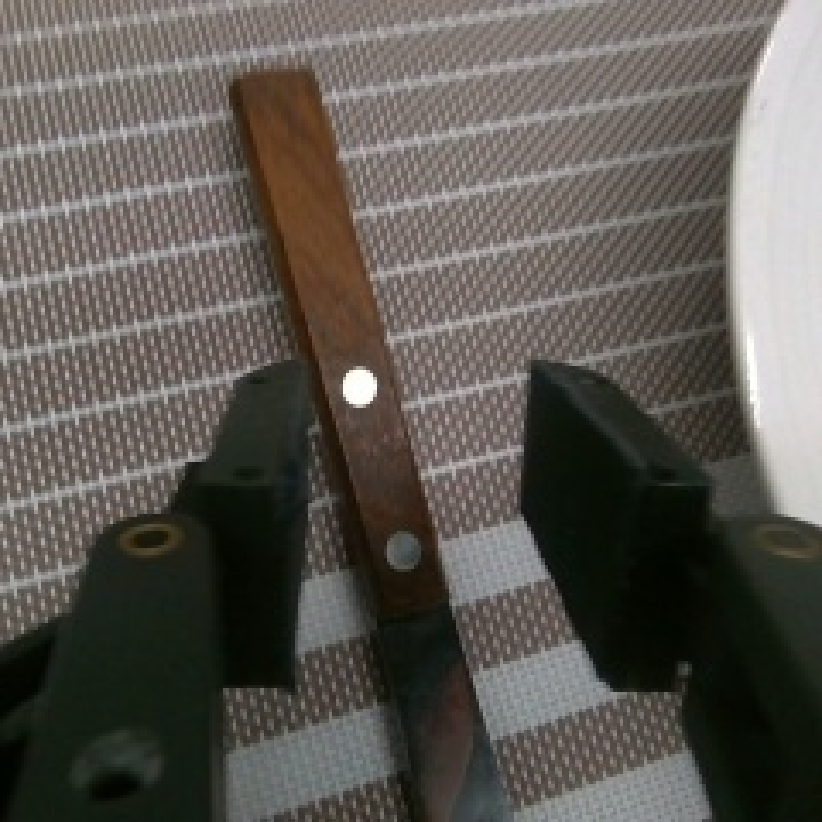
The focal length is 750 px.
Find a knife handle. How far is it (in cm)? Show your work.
Pixel: (289, 145)
Opposite edges: (270, 73), (409, 610)
Size in pixels = sqrt((409 - 270)^2 + (610 - 73)^2) = 555 px
True size ≈ 9.7 cm
Distance = focal length * true size / size in pixels = 750 * 9.7 / 555 = 13.1 cm
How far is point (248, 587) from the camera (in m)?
0.077
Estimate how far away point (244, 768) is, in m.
0.118
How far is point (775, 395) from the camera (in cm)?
10.4
